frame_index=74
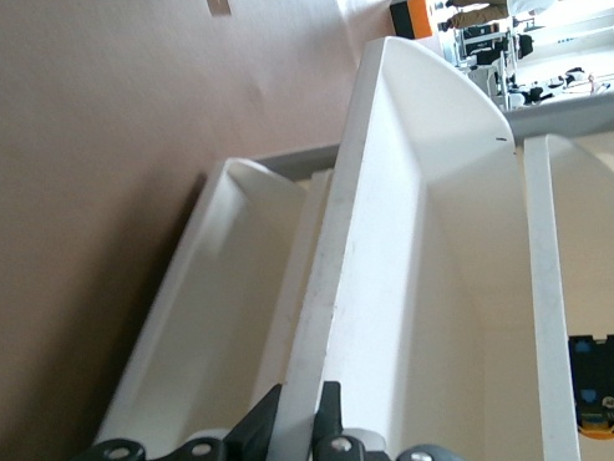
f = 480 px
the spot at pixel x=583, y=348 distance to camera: 11.3 inches
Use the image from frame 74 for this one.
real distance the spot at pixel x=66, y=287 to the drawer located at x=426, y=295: 7.5 inches
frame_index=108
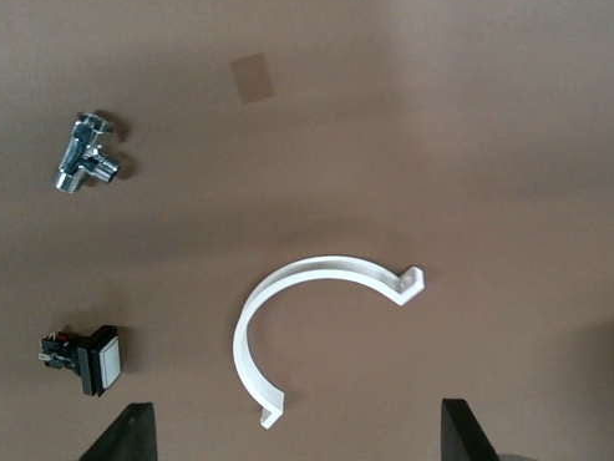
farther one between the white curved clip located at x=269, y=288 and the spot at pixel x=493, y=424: The spot at pixel x=493, y=424
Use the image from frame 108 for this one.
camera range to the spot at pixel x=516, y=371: 16.7 inches
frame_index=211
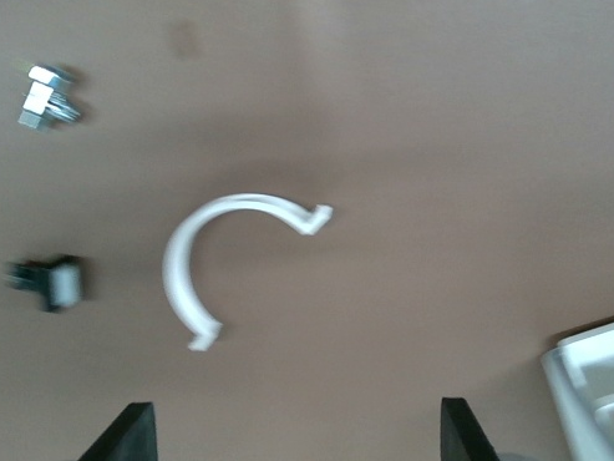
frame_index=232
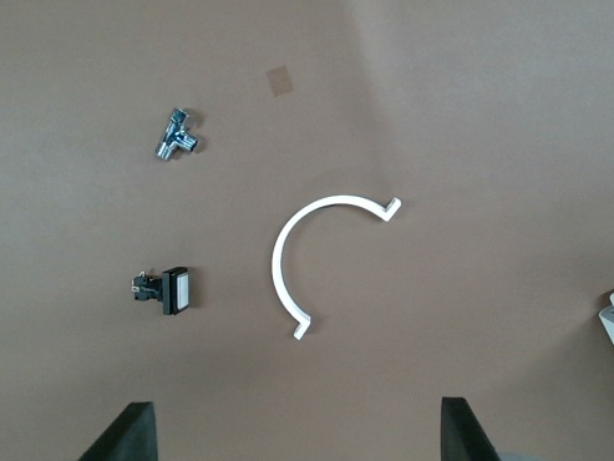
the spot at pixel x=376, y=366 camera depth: 23.0 inches
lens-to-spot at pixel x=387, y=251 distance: 22.3 inches
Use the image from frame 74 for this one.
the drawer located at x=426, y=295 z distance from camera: 10.7 inches
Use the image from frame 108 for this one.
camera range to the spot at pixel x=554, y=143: 13.4 inches
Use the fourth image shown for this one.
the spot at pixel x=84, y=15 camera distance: 21.8 inches
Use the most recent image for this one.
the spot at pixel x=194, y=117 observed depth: 22.1 inches
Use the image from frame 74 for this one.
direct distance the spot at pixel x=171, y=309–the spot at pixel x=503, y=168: 8.0 inches
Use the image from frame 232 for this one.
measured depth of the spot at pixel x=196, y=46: 21.7 inches
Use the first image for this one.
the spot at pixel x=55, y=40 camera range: 9.9 inches
